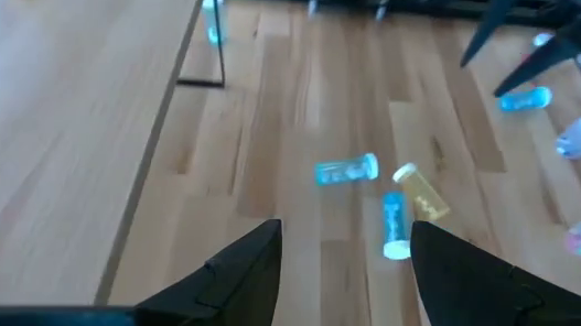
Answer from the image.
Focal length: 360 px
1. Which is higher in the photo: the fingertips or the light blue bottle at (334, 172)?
In the photo, the light blue bottle at (334, 172) appears higher than the fingertips.
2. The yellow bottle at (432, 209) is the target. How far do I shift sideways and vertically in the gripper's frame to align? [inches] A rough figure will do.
It's 4 inches to the right and 4 inches down in the gripper's frame.
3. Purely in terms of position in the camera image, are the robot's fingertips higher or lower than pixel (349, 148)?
In the camera image, the robot's fingertips appear lower than pixel (349, 148).
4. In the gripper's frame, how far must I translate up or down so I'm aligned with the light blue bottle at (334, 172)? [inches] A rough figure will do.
It's 3 inches down.
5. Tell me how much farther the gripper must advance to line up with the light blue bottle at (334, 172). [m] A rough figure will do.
0.25 meters ahead.
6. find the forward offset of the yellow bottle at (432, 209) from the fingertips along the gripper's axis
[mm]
233 millimeters from the fingertips.
